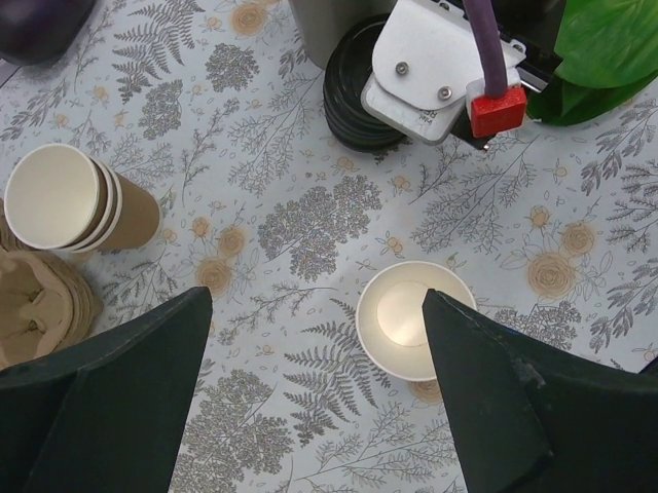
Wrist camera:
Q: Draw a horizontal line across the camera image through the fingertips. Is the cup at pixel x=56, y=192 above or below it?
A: Above
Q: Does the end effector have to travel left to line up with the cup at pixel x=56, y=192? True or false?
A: True
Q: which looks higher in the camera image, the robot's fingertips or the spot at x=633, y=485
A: The robot's fingertips
